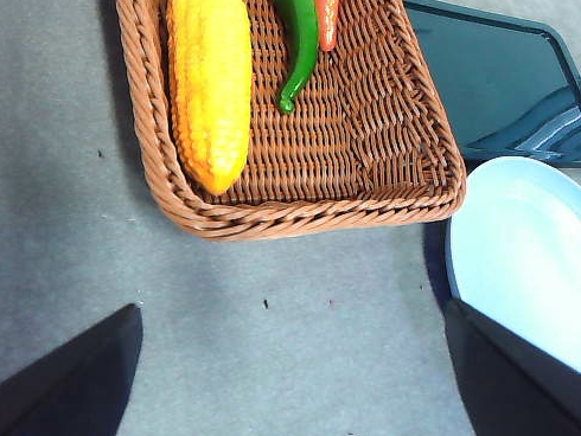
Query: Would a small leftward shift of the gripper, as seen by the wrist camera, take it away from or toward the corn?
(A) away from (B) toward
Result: B
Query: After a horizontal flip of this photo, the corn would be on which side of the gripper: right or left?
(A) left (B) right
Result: B
